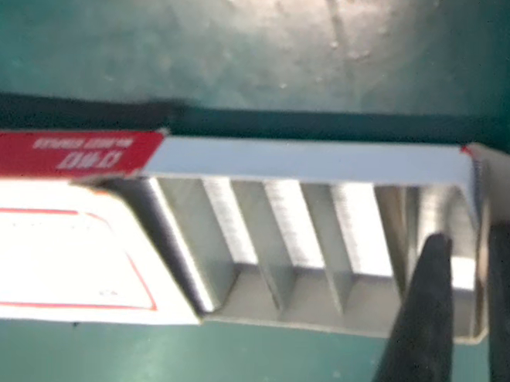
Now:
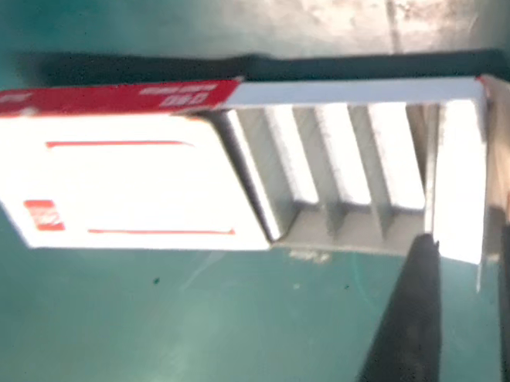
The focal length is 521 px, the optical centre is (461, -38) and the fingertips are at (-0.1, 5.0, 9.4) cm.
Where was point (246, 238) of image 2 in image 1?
[171, 313]
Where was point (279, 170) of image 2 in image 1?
[214, 231]
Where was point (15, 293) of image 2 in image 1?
out of view
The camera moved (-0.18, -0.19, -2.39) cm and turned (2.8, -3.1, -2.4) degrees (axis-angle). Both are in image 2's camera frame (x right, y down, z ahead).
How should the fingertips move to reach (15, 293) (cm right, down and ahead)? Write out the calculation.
Match in image 1: out of view, so can't triangulate
Depth ≈ 17.7 cm
Right of the camera ≈ -15.2 cm
Down from the camera ≈ 10.6 cm
Offset = (right, down, depth) - fingertips = (-15.2, 10.6, 17.7) - (-0.1, 5.0, 9.4) = (-15.1, 5.6, 8.3) cm
If I closed now, would that point be between the fingertips? no
